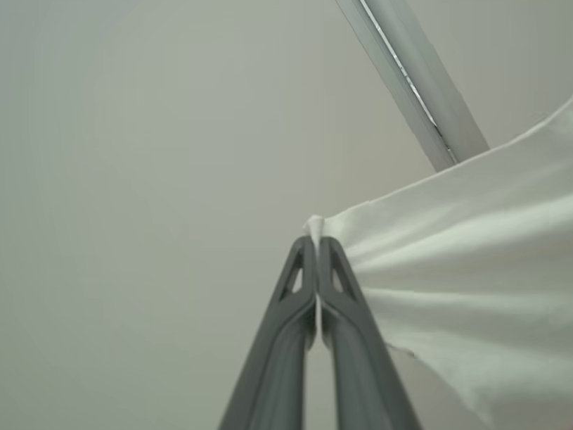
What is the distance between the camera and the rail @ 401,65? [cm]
That's 39.2 cm.

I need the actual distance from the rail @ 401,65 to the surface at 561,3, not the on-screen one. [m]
Close to 0.260 m.

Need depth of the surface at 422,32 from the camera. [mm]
The surface at 422,32 sits about 396 mm away.

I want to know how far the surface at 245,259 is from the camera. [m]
The surface at 245,259 sits about 0.369 m away.

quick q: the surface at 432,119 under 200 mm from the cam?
Nope

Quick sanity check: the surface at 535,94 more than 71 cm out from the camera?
Nope

